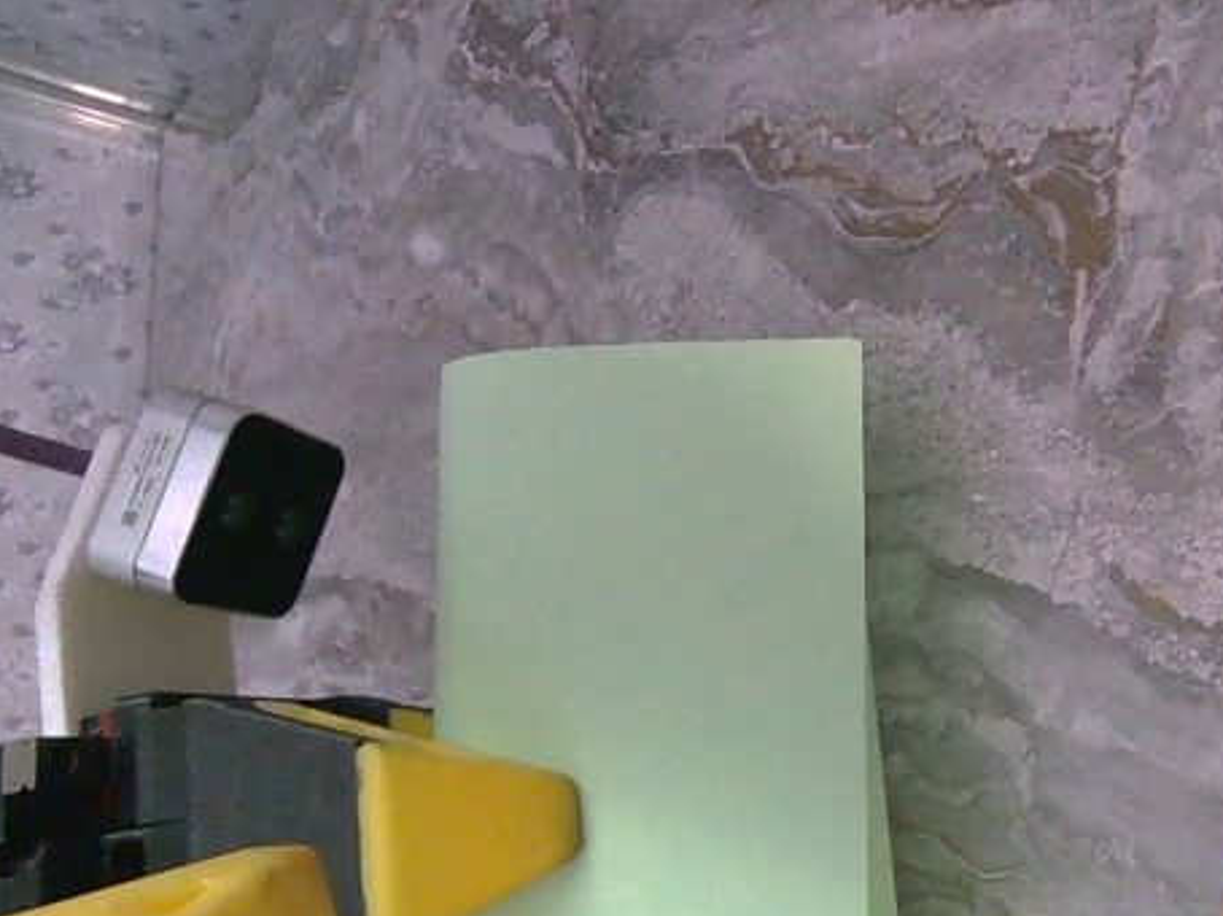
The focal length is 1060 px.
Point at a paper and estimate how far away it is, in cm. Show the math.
Pixel: (650, 505)
Edge pixels: (453, 740), (876, 740)
Apparent size = 876 − 453 = 423 px
Physical size ≈ 8.3 cm
Depth = focal length × physical size / apparent size = 1060 × 8.3 / 423 = 20.8 cm
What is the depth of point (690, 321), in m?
0.287
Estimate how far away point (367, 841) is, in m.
0.169
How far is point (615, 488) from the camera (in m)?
0.203
